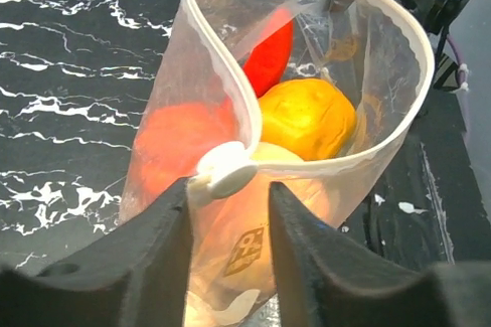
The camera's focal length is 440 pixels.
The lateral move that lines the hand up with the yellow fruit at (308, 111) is 2in right.
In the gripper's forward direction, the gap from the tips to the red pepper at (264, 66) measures 5in.
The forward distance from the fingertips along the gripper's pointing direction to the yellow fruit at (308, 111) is 4in.
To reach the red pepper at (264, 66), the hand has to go right.
